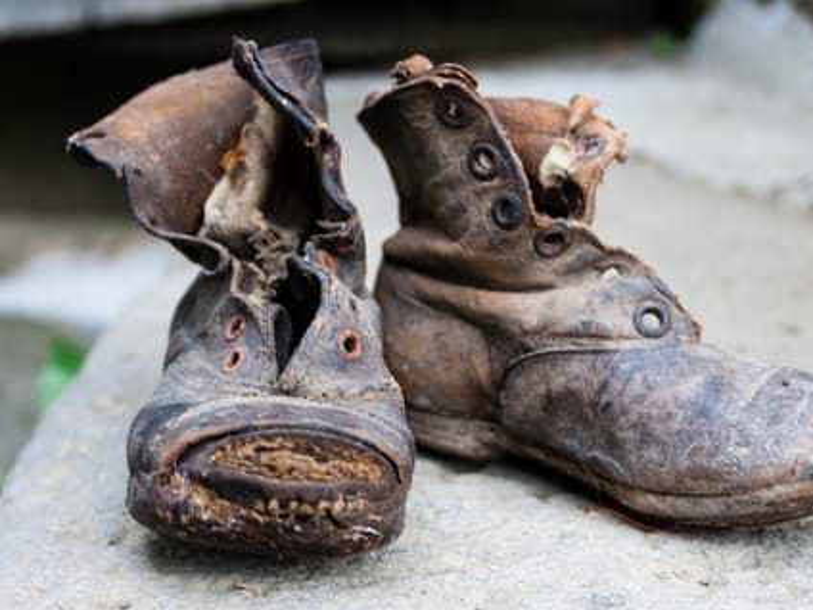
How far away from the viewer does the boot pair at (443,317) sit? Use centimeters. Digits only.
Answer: 103
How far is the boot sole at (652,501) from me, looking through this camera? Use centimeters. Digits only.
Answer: 96
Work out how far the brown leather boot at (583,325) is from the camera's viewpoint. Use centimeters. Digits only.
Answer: 99
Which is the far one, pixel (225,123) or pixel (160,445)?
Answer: pixel (225,123)
